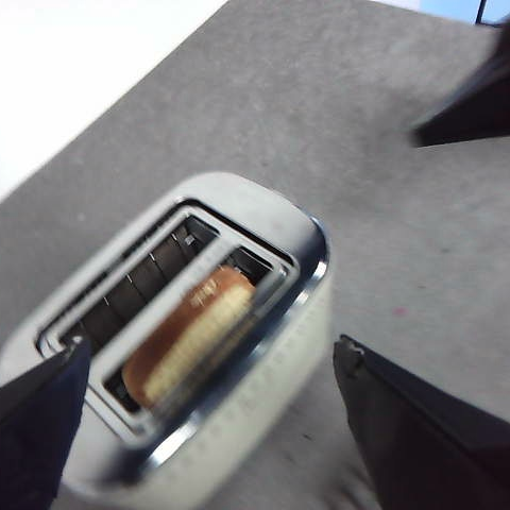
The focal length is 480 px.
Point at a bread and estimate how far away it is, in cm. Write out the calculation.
Pixel: (218, 302)
Edge pixels: (131, 394), (242, 275)
Size in the image = √((242 - 131)² + (394 - 275)²) = 163 px
Actual size ≈ 10.2 cm
Distance from the camera = focal length × actual size / size in the image = 480 × 10.2 / 163 = 30.0 cm
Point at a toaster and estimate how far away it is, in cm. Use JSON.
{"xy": [164, 456], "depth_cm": 29.5}
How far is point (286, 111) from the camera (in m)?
0.69
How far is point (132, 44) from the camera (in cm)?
73.7
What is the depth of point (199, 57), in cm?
78.7
